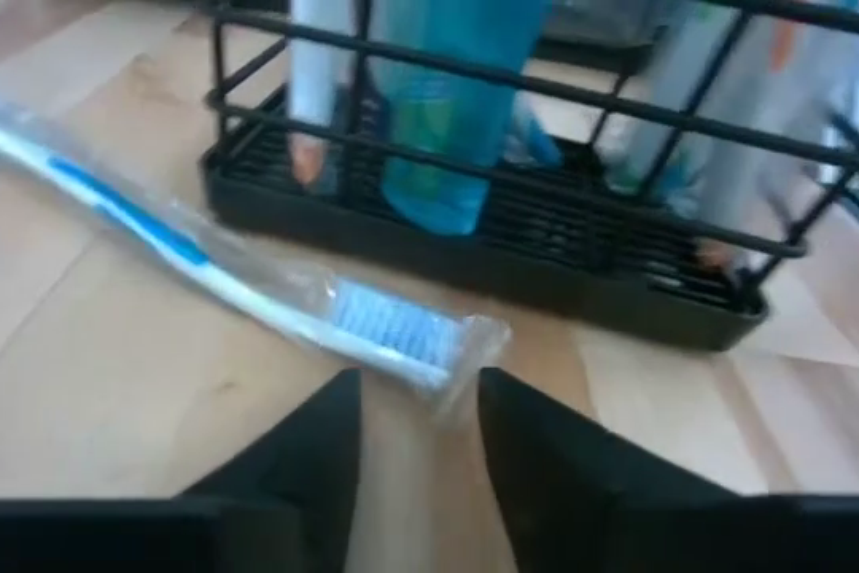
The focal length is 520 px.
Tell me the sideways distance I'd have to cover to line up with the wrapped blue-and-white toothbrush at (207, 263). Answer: left by 5.0 centimeters
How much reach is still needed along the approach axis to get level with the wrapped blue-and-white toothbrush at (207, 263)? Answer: roughly 2.0 centimeters
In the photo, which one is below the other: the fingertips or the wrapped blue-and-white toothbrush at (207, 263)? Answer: the fingertips
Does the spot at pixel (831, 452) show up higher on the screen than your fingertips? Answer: no
